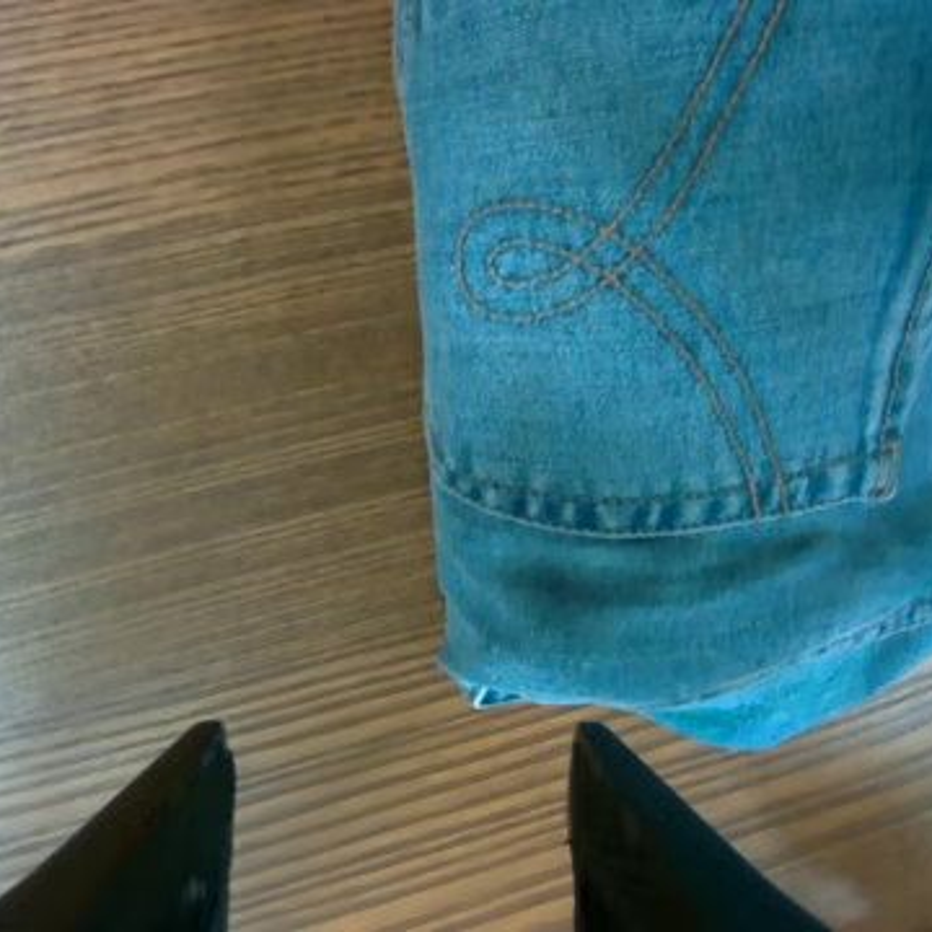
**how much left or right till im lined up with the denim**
The left/right gap between the gripper fingers and the denim measures 10.2 centimeters right.

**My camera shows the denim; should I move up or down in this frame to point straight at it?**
Going by the hand-eye camera, the hand must shift toward the denim up.

